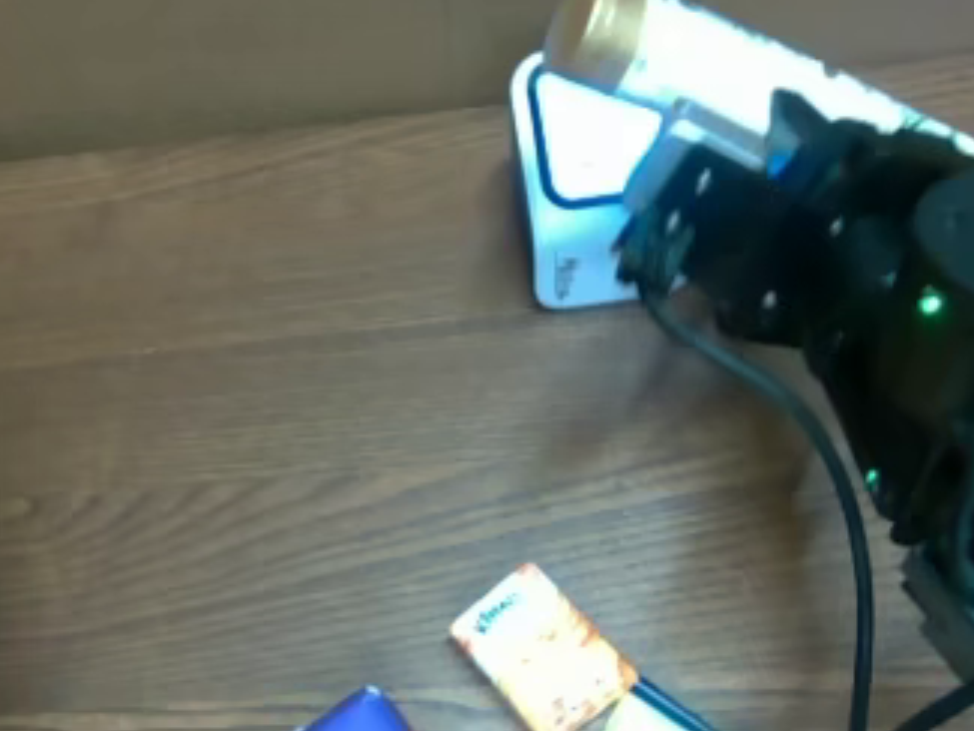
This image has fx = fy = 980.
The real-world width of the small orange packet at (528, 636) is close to 5.2 cm.
